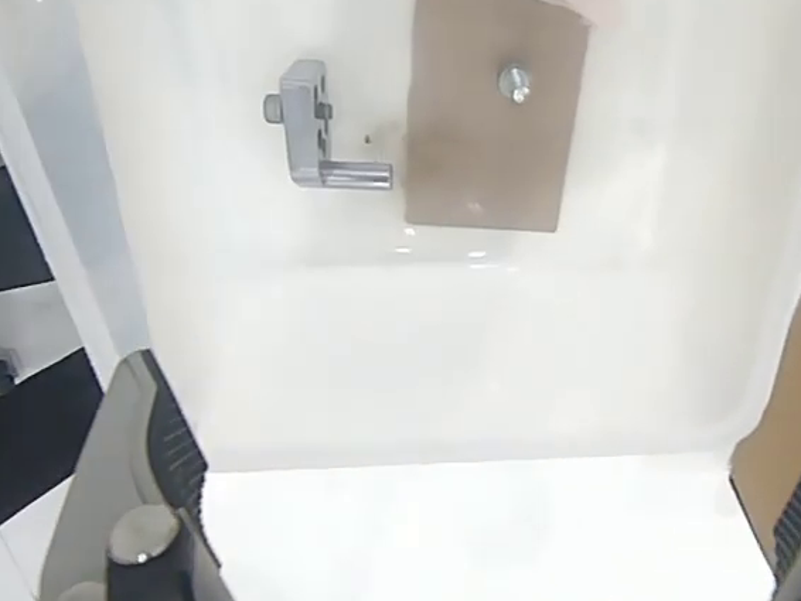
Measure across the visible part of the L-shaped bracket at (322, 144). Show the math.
True span ≈ 4.5 cm
Endpoints: (280, 82), (354, 190)
Span in the image = √((354 − 280)² + (190 − 82)²) = 131 px
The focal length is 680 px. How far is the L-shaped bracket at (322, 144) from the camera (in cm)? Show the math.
Depth = focal length × true span ÷ span in the image = 680 × 4.5 ÷ 131 = 23.4 cm
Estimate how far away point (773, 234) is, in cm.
29.3
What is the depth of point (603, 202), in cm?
27.6
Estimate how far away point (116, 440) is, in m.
0.097
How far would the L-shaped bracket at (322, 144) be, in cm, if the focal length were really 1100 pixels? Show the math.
Depth = focal length × true span ÷ span in the image = 1100 × 4.5 ÷ 131 = 37.8 cm
